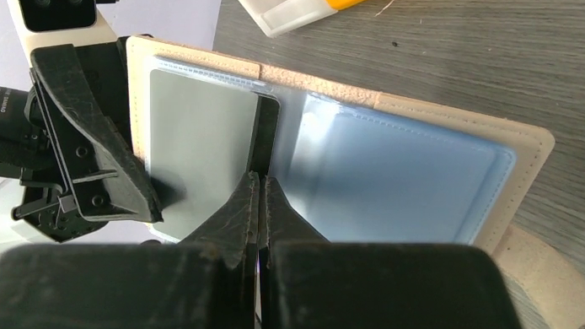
What lateral correction lines the TCP up with the beige closing strap at pixel 571,305? Tell me briefly.
I'd say 15.2 cm to the right.
Looking at this photo, what's the depth of the beige card holder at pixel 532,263? Tell me briefly.
Roughly 19.3 cm.
What's the sideways correction so the jaws line up with the light grey plastic card at pixel 388,177? Tell me briefly.
From here, 4.3 cm to the right.
